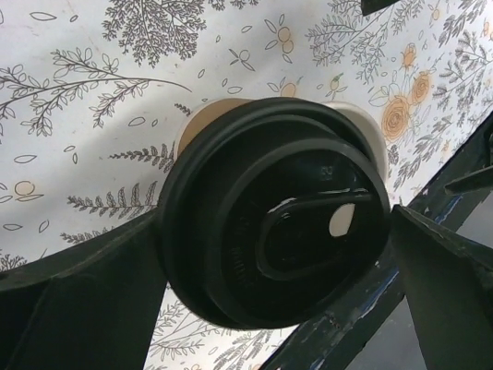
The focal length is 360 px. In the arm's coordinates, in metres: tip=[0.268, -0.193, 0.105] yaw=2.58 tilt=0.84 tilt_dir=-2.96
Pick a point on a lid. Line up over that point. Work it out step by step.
Lid: pixel (277, 221)
Going straight down, the gripper lands at: (284, 213)
Error right in the image ≈ -0.022 m
Error up in the image ≈ 0.013 m (as if seen from straight overhead; perspective puts the point's pixel below the landing spot)
Image right, in the arm's axes = (cos(yaw), sin(yaw)) = (cos(2.58), sin(2.58)) = (-0.846, 0.533)
Image up, in the arm's axes = (-sin(yaw), cos(yaw)) = (-0.533, -0.846)
Move = error right · image right + error up · image up = -0.022 · (-0.846, 0.533) + 0.013 · (-0.533, -0.846) = (0.012, -0.023) m
Goal = tip + move = (0.268, -0.193) + (0.012, -0.023) = (0.280, -0.216) m
Distance to move = √(0.012² + (-0.023)²) = 0.026 m
Lined up before the move (within 0.02 m)? 0.026 ≥ 0.02, so no
